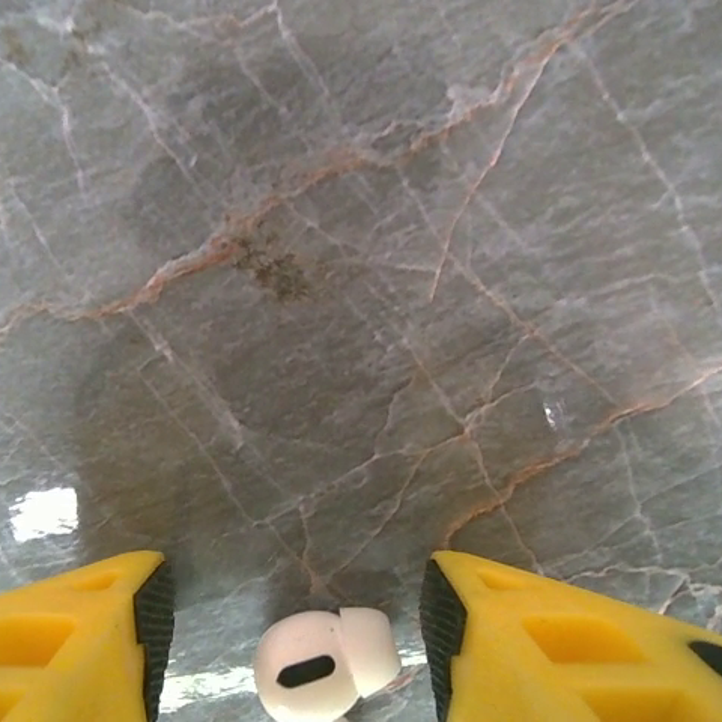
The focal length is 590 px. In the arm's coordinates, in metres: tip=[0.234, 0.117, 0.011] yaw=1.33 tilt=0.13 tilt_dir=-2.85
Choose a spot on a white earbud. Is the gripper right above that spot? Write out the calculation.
White earbud: at (318, 661)
Spot straight below the gripper: (298, 577)
Error right in the picture ≈ 0.004 m
Error up in the picture ≈ -0.005 m
Picture right, in the arm's axes = (cos(yaw), sin(yaw)) = (cos(1.33), sin(1.33)) = (0.238, 0.971)
Picture up, in the arm's axes = (-sin(yaw), cos(yaw)) = (-0.971, 0.238)
Move = error right × picture right + error up × picture up = 0.004 × (0.238, 0.971) + (-0.005) × (-0.971, 0.238) = (0.006, 0.003) m
New position = tip + move = (0.234, 0.117) + (0.006, 0.003) = (0.240, 0.120) m
Distance to move = √(0.006² + 0.003²) = 0.007 m
Lined up (within 0.02 m)? 0.007 < 0.02, so yes
